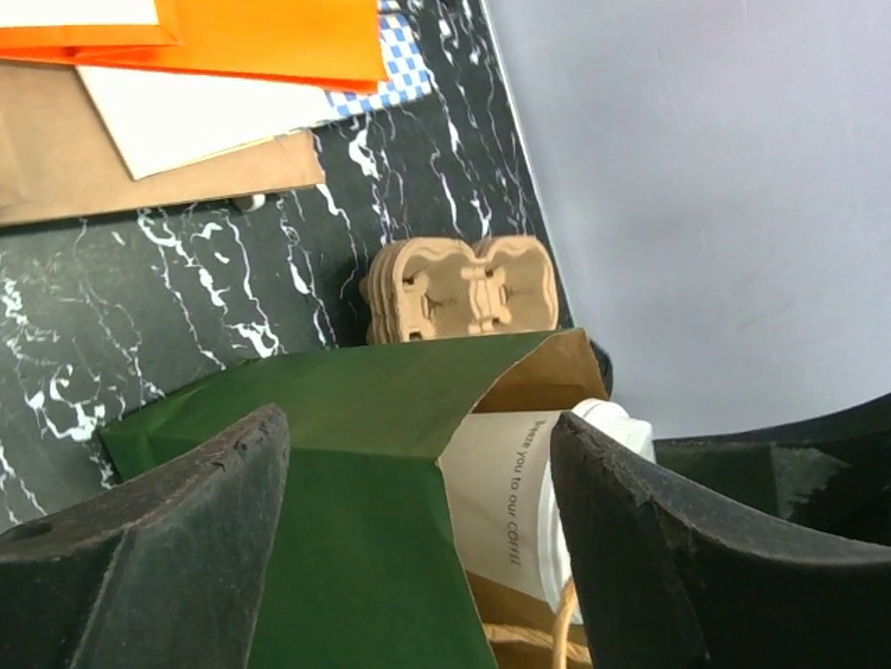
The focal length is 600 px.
The lateral shift required before the jaws line up with the green-faced brown paper bag @ column 369, row 600 is 1.9cm to the left.
